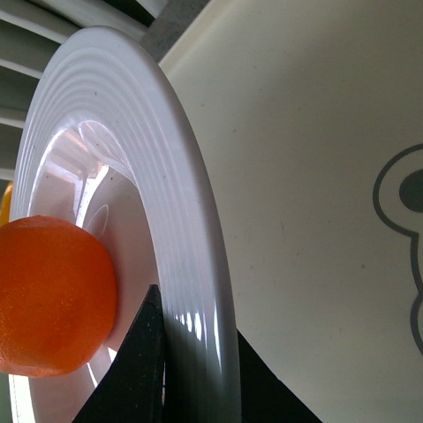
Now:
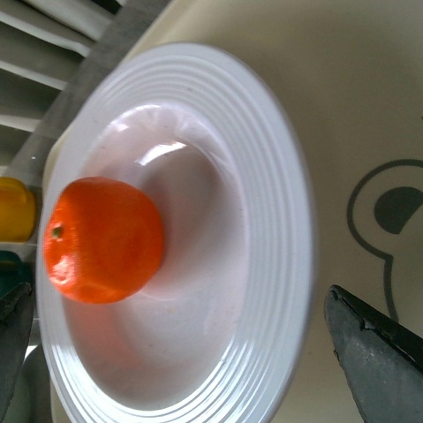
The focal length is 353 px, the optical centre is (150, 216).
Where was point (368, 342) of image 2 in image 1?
on the gripper
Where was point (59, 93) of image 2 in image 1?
hidden
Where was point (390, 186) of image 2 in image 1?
[415, 168]
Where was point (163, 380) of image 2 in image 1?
hidden
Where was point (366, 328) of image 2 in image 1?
on the gripper
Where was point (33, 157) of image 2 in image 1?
hidden
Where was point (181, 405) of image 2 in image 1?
hidden
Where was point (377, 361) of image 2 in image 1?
on the gripper
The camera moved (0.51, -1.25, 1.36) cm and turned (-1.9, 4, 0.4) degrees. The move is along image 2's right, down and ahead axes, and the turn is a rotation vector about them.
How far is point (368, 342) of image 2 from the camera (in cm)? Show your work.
Same point in image 1: it moves with the camera, so can't triangulate
Depth by eye ≈ 8.2 cm
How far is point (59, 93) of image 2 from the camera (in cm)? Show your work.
Same point in image 1: hidden, so can't triangulate
Depth by eye ≈ 41.0 cm
